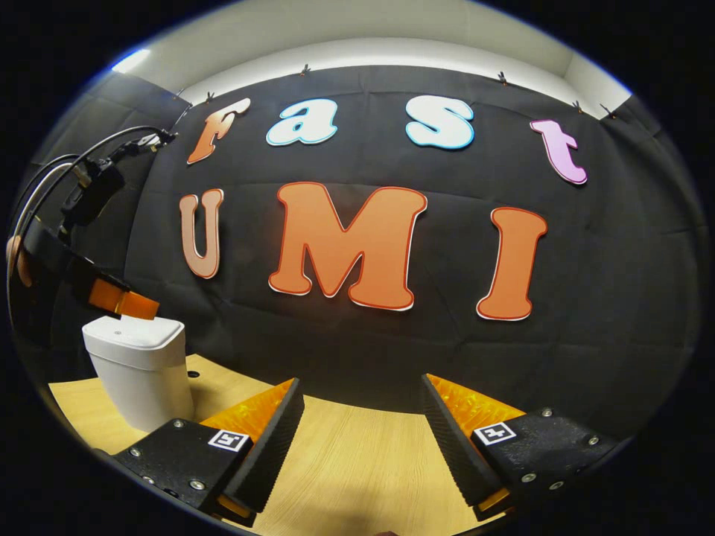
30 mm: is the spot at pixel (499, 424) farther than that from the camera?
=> Yep.
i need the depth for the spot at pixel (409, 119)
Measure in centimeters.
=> The camera is 50.0 cm from the spot at pixel (409, 119).
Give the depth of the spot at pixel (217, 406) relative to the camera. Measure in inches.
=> The camera is 18.3 in from the spot at pixel (217, 406).
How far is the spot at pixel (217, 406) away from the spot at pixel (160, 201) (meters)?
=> ~0.917 m
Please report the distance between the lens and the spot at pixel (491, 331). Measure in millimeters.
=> 480 mm from the camera.
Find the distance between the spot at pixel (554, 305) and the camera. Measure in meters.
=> Roughly 0.437 m.
